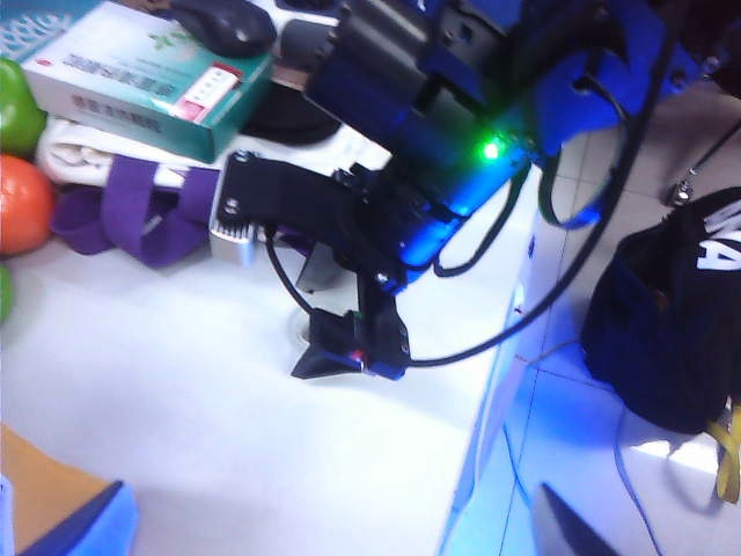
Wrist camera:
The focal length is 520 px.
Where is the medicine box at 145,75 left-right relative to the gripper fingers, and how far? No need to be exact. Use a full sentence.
To line the gripper up with the medicine box at 145,75, it needs to move 17 cm to the left.
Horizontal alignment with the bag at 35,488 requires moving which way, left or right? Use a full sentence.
Horizontally, the bag at 35,488 is offset from the gripper to the left.
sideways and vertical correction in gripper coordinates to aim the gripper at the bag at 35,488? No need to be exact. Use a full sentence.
In the end effector's frame, pointing the fingers straight at the bag at 35,488 calls for a shift of 21 cm to the left and 19 cm down.
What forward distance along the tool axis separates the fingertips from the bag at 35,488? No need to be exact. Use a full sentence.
Moving straight along its axis, the tool tip reaches the level of the bag at 35,488 after 15 cm.
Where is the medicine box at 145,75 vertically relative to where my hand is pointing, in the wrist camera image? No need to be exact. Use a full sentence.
According to the wrist camera, the medicine box at 145,75 sits relative to the claw's center line at 2 cm up.
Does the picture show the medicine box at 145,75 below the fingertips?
No.
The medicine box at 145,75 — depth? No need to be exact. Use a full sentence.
The camera sees the medicine box at 145,75 at a depth of 39 cm.
